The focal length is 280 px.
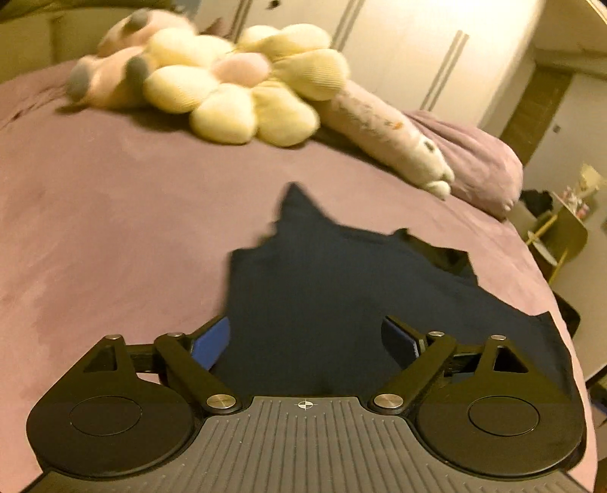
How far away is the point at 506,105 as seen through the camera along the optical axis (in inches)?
107.38

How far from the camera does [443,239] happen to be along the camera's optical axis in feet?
1.834

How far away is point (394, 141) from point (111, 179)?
2.103ft

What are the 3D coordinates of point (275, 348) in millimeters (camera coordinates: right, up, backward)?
(-23, -81, -225)

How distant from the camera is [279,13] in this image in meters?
1.555

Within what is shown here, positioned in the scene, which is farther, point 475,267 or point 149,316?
point 475,267

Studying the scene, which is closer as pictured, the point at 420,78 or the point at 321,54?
the point at 321,54

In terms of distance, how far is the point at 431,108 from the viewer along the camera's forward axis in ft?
5.932

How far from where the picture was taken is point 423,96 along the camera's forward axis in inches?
69.54

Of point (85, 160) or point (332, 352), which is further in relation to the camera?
point (85, 160)

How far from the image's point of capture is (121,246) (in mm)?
281

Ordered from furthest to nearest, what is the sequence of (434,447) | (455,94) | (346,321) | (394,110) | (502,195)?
(455,94)
(502,195)
(394,110)
(346,321)
(434,447)

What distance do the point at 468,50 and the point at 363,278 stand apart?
220.6 centimetres

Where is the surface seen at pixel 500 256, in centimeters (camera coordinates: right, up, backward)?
(51.3, -1.5, -61.2)

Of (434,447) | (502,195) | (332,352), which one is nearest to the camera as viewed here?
(434,447)

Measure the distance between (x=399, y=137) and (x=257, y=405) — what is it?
2.415ft

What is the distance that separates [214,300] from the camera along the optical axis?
0.924ft

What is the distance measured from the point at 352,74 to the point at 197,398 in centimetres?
222.3

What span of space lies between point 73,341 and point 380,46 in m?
2.246

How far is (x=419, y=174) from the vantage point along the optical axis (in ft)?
2.292

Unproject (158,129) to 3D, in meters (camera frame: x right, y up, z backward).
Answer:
(-0.307, 0.257, -0.503)

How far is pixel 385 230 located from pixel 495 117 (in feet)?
12.604

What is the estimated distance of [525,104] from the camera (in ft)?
8.213
